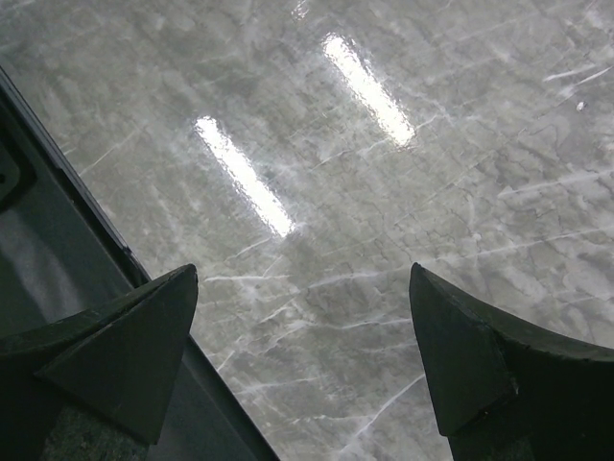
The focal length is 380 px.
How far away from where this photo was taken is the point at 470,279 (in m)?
0.21

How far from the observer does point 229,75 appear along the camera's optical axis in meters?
0.22

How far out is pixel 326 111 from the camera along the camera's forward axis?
0.702ft

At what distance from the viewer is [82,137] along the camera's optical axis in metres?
0.24

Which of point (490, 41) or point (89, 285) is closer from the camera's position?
point (490, 41)

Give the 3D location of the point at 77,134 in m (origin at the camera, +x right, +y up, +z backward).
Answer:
(-0.154, 0.061, -0.242)

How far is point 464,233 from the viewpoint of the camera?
20.6cm

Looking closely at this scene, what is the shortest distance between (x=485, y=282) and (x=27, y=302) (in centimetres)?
29.0

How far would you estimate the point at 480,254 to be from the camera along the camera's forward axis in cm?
20.5

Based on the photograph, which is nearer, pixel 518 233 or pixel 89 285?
pixel 518 233

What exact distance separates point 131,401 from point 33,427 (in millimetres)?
33

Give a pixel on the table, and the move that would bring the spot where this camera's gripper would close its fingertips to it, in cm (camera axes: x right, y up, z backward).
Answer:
[460, 250], offset (8.6, 0.7, -5.7)

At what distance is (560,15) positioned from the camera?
19.1cm

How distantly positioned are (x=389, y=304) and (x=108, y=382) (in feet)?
0.52

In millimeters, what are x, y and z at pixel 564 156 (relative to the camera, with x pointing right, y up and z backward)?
(131, 38, -195)

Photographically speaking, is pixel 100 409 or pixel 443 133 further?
pixel 443 133

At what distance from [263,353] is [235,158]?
11.9 cm

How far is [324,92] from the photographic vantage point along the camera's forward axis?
0.21m
